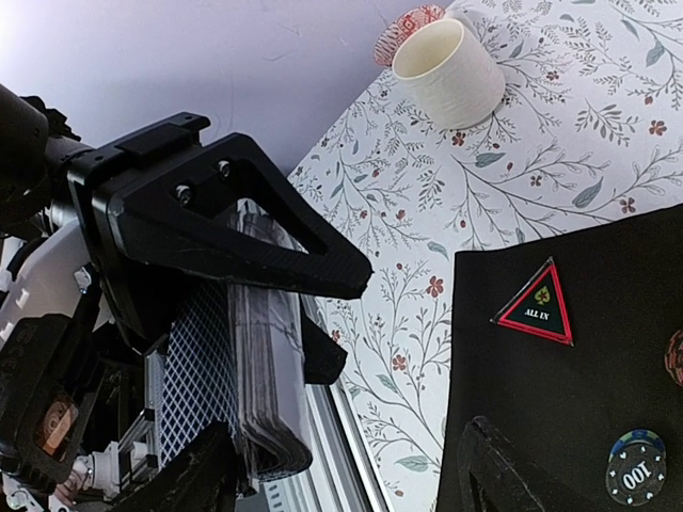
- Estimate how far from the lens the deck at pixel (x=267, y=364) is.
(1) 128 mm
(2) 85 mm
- 2
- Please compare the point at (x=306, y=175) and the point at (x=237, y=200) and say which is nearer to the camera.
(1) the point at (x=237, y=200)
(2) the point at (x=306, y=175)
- 1
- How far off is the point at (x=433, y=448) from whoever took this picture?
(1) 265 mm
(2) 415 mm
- 1
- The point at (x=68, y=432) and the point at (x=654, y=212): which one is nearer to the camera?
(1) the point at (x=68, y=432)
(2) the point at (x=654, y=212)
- 1
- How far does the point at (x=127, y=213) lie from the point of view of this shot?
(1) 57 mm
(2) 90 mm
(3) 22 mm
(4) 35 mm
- 2
